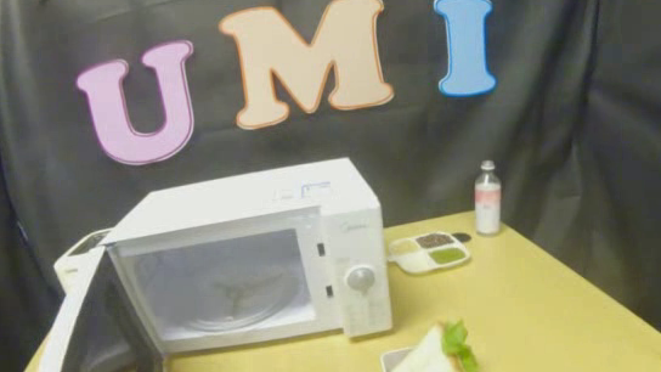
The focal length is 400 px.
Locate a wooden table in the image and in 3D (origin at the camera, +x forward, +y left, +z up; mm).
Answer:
[559,338], at (471, -350, -260)

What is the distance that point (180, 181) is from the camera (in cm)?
88.4

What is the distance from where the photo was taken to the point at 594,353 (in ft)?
1.37

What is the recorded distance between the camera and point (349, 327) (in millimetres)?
559

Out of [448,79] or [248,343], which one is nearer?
[248,343]

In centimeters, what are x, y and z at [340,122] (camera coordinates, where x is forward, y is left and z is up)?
(88.3, -2.1, 16.8)

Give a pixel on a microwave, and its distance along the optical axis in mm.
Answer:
(255, 259), 810 mm

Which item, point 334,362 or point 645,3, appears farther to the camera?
point 645,3

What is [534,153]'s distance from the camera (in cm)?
98.3

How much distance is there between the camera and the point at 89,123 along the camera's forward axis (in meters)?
0.80

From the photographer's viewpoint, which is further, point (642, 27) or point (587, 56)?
point (587, 56)

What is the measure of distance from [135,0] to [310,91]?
1.695 feet

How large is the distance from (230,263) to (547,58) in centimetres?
96.7

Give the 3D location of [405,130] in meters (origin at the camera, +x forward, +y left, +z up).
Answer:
(0.911, -0.176, 0.154)

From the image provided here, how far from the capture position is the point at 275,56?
806 mm

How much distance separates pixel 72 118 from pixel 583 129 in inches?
54.12

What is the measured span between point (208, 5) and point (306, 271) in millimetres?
688

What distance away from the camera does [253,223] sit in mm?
524

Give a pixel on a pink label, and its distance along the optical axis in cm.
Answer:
[487, 199], 83.0 cm

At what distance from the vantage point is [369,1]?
784 mm
